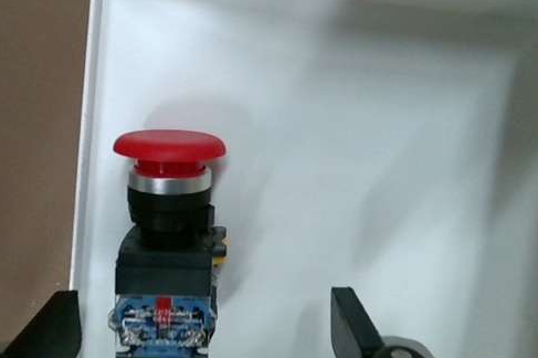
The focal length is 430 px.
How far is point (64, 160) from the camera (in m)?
0.321
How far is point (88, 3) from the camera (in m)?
0.307
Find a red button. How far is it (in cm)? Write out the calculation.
Pixel: (166, 153)
Edges: (117, 153), (224, 153)
Apparent span = 224 − 117 = 107 px
Physical span ≈ 3.7 cm
Distance = focal length × physical span ÷ apparent span = 430 × 3.7 ÷ 107 = 14.9 cm
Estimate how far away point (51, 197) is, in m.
0.324
